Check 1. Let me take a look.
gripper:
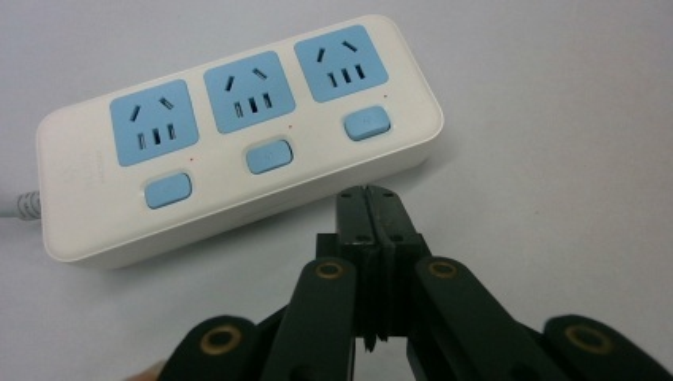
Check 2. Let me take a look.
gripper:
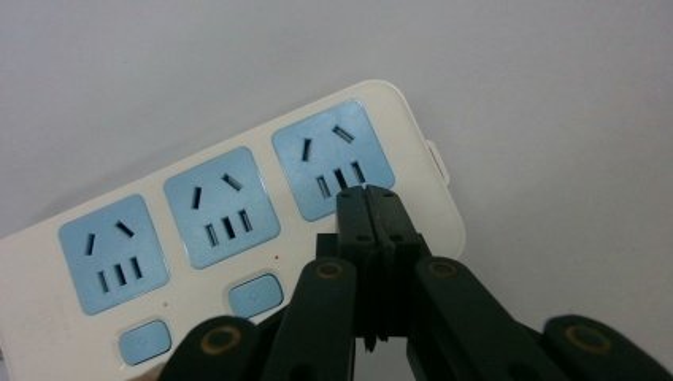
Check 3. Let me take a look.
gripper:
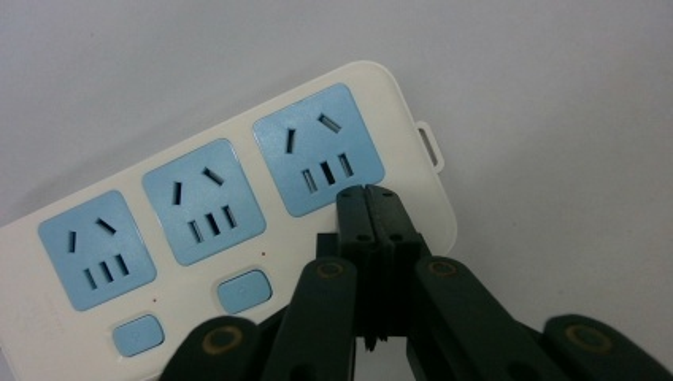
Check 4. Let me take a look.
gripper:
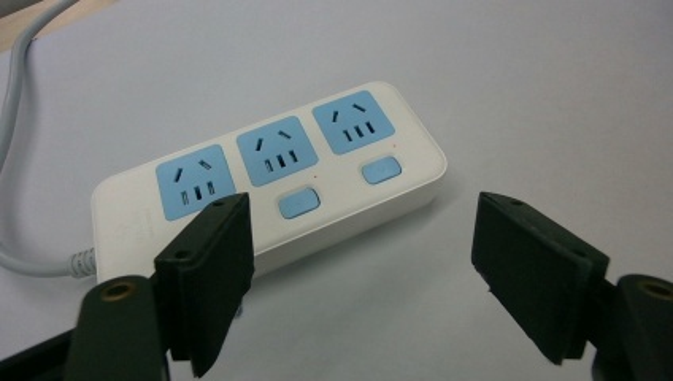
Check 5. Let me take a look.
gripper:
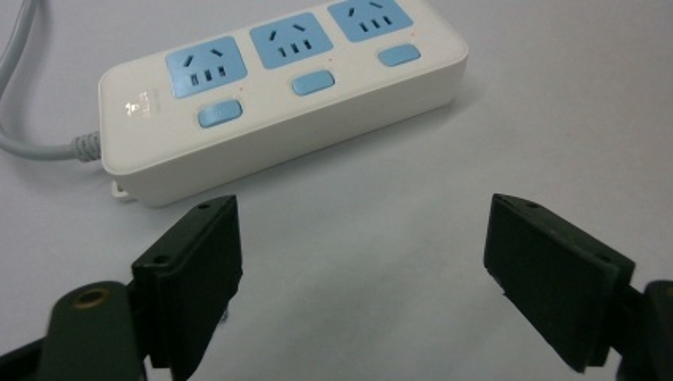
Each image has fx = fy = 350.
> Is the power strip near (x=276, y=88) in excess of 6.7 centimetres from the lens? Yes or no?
yes
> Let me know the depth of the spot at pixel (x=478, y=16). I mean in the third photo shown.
about 13.6 centimetres
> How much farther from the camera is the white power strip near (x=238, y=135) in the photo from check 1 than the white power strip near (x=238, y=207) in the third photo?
2.8 centimetres
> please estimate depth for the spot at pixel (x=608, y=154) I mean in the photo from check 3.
about 13.5 centimetres
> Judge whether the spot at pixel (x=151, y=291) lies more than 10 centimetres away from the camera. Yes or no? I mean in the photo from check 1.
yes
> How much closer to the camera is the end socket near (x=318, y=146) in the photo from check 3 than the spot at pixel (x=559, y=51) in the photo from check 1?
7.7 centimetres
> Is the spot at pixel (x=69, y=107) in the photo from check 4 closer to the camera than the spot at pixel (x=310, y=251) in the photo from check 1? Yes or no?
no
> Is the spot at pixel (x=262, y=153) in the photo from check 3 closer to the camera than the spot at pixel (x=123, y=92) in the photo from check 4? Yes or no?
yes
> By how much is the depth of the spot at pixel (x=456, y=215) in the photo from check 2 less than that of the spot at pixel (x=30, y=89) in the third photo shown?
3.3 centimetres
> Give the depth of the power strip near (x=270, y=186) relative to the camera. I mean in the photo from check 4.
about 16.4 centimetres
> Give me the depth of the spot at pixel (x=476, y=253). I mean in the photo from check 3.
about 13.9 centimetres
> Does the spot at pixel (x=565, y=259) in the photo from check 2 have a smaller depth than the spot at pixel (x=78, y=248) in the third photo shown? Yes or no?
no
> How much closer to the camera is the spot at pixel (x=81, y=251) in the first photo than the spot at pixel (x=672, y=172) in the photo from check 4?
6.2 centimetres
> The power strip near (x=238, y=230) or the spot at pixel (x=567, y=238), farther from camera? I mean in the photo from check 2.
the spot at pixel (x=567, y=238)
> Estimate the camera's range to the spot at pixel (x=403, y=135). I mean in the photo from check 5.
about 17.1 centimetres
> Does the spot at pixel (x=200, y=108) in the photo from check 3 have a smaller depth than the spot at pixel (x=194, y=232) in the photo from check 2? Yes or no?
no
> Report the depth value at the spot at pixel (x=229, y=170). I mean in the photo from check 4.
about 16.9 centimetres
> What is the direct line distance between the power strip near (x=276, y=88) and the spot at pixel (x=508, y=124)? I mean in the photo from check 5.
about 11.4 centimetres
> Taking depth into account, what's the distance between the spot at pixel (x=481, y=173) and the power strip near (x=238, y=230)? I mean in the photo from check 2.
about 10.1 centimetres
